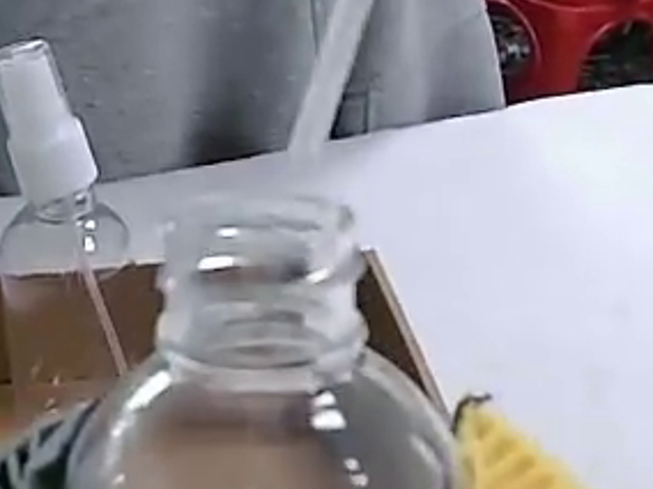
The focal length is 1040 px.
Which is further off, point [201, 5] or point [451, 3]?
point [451, 3]

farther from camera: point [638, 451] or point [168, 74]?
point [168, 74]

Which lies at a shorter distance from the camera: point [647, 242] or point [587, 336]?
point [587, 336]

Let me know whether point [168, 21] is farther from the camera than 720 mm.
No

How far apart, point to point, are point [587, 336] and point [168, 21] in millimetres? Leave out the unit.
232

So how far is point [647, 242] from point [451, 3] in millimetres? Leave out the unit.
158

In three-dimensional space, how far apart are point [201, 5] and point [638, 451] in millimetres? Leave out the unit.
265

